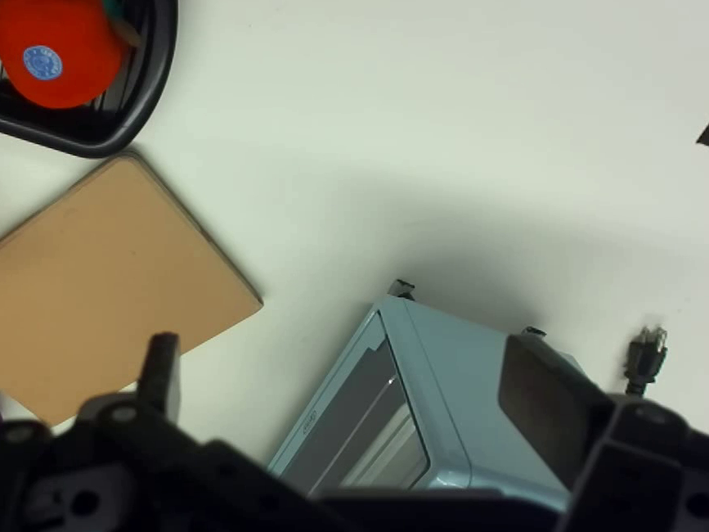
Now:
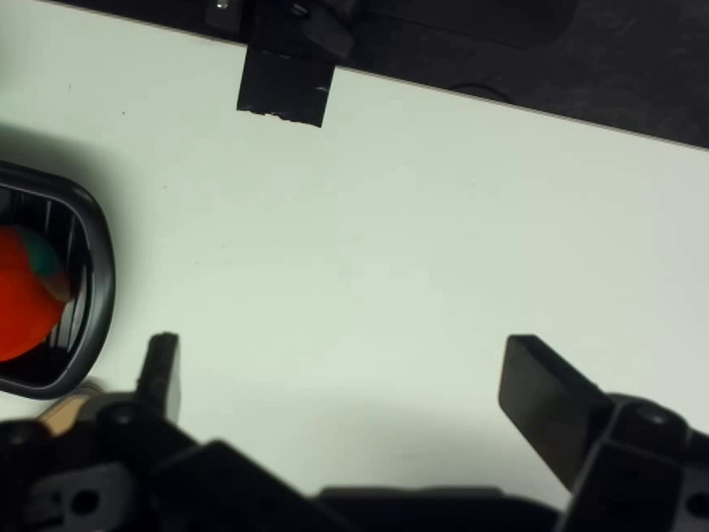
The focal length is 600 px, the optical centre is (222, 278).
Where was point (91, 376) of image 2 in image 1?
[136, 142]
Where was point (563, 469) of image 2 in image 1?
on the gripper
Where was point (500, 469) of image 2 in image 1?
[490, 237]
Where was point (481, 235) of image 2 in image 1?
[520, 10]
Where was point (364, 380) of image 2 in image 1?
[389, 151]
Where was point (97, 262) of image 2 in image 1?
[160, 11]
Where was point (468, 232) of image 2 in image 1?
[509, 7]
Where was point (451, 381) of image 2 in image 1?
[465, 155]
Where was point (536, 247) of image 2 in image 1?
[565, 25]
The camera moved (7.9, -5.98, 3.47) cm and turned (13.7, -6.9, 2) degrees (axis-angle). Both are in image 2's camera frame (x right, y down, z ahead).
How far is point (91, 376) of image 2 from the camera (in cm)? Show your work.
Match in image 1: (136, 142)
Lens distortion: small
Without the rotation = (136, 142) rotated by (-13.7, 6.9, -2) degrees = (208, 290)
Disparity in x = 208 − 91 = 117 px
Pixels from centre = 208 − 222 = -14 px
Depth = (focal length × move right − pixels from centre × move ahead) ÷ disparity = (600 × 7.9 − (-14) × 3.47) ÷ 117 = (4740 − (-48.58)) ÷ 117 = 4788.58 ÷ 117 = 40.9 cm
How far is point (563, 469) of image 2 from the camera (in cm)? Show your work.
Match in image 1: it moves with the camera, so can't triangulate
Depth by eye ≈ 13.2 cm
